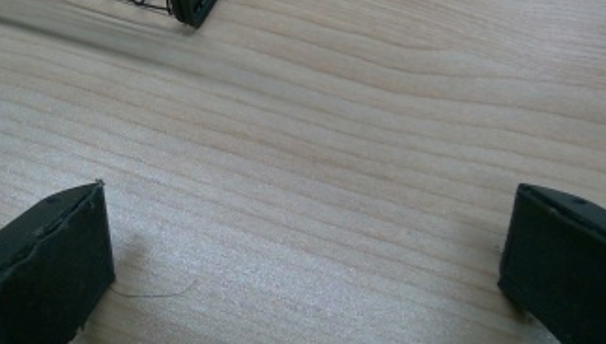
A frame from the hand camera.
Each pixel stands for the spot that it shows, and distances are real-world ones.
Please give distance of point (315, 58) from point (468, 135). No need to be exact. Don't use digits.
Fifty millimetres.
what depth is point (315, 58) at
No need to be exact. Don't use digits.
One hundred twenty-six millimetres.
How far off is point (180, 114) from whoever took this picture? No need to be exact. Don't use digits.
One hundred fourteen millimetres.
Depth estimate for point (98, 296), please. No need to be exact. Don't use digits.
Seventy-five millimetres.
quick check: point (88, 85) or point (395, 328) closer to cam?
Point (395, 328).
